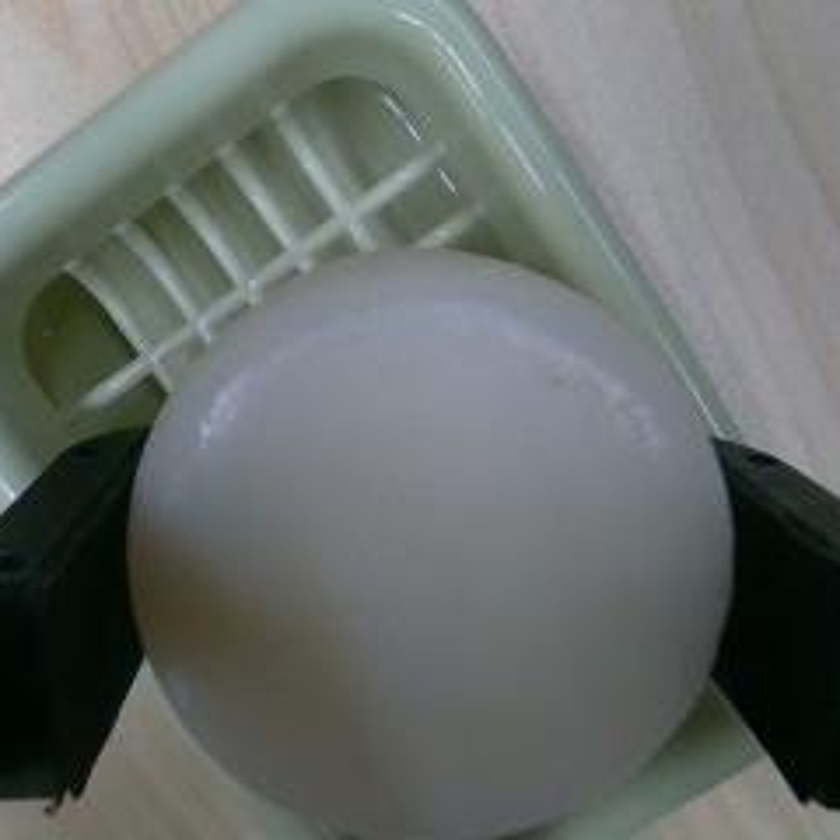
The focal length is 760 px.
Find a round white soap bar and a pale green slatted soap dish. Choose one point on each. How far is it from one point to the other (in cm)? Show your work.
Round white soap bar: pixel (432, 533), depth: about 6.9 cm
Pale green slatted soap dish: pixel (103, 274), depth: about 11.2 cm
Difference across the image: about 5.3 cm
Depth difference = 11.2 - 6.9 = 4.3 cm
Distance = sqrt(difference across the image^2 + depth difference^2) = sqrt(5.3^2 + 4.3^2) = 6.8 cm
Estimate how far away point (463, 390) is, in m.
0.067
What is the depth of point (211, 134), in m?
0.091
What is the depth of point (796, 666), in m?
0.073
